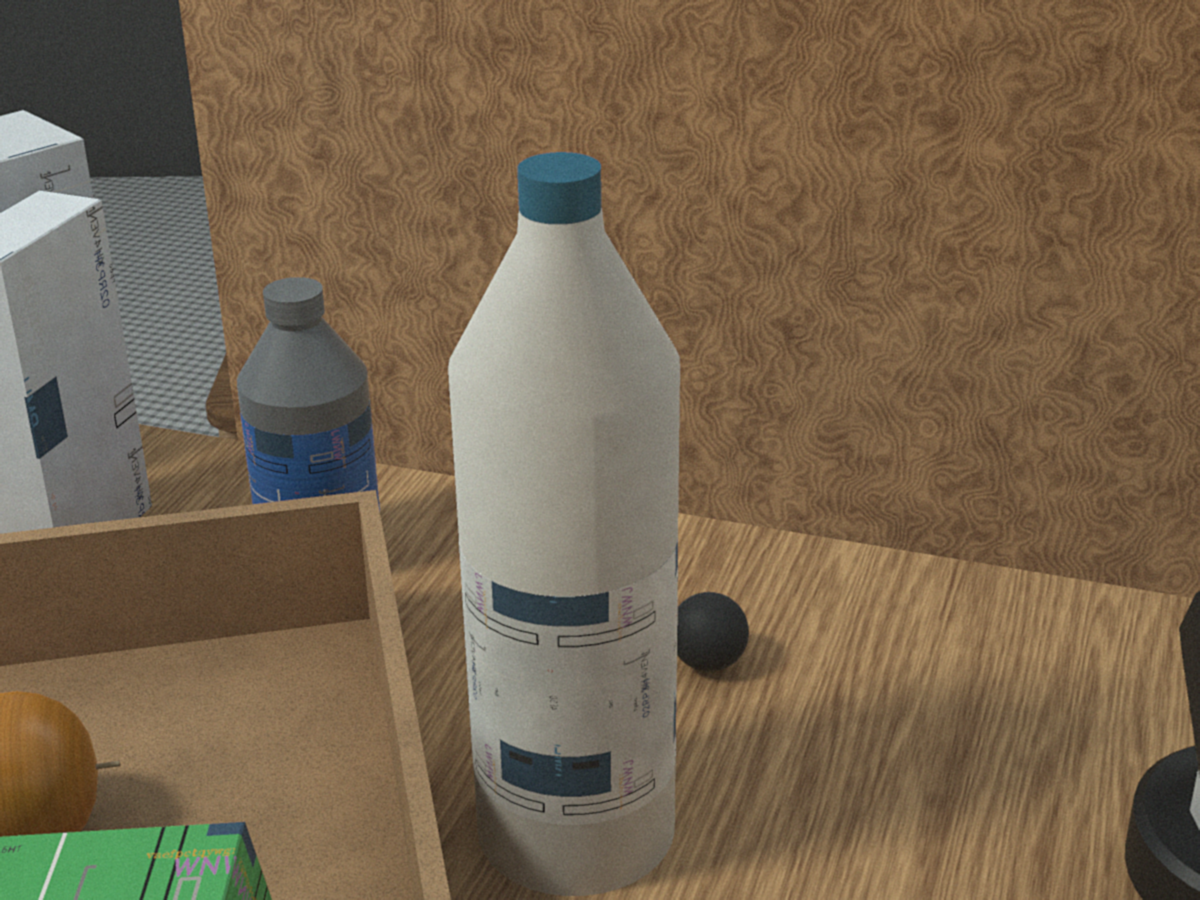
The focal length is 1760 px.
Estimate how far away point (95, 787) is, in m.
0.761
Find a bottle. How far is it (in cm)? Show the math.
Position in the image: (304, 403)
Opposite edges: (293, 277), (313, 496)
Size in the image = sqrt((313 - 293)^2 + (496 - 277)^2) = 220 px
Physical size ≈ 11.4 cm
Distance = focal length * physical size / size in the image = 1760 * 11.4 / 220 = 91.2 cm
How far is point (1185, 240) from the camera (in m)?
1.099
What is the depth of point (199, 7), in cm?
124.3
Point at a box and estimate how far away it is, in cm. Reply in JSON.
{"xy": [64, 372], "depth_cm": 92.2}
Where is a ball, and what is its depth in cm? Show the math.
Position in the image: (711, 631)
Opposite edges: (713, 592), (713, 671)
Size in the image = 671 - 592 = 79 px
Physical size ≈ 3.9 cm
Distance = focal length * physical size / size in the image = 1760 * 3.9 / 79 = 86.9 cm
